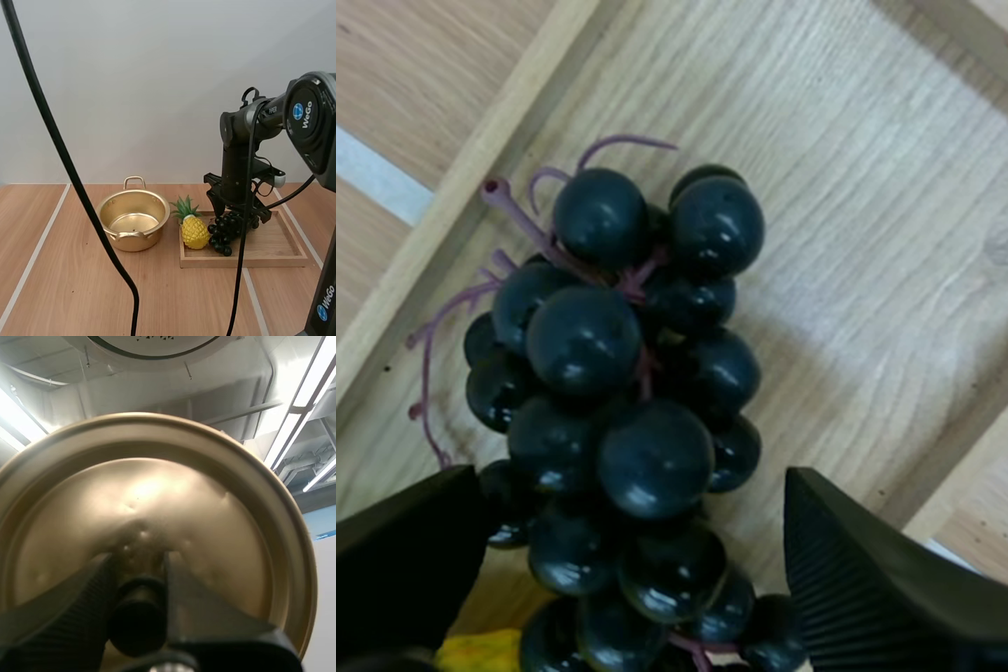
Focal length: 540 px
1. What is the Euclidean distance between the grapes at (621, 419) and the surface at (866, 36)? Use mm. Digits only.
120
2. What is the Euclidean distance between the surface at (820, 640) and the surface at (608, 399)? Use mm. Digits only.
56
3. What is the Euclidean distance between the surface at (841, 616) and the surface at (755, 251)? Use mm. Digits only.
70
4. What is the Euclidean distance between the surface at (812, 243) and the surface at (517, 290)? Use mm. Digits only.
82
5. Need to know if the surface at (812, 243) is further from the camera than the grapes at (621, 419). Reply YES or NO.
YES
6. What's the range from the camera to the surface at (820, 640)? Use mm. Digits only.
90
